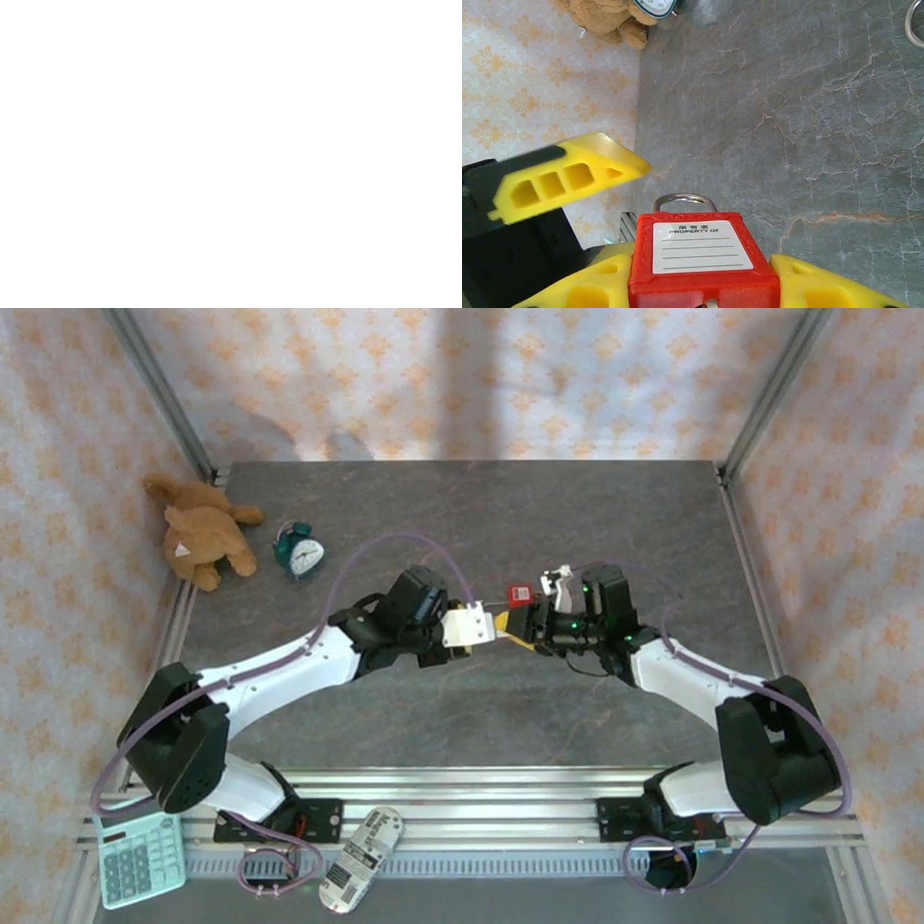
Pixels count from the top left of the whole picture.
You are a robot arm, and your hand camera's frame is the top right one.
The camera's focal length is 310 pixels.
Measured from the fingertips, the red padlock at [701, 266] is 1.6 cm away.
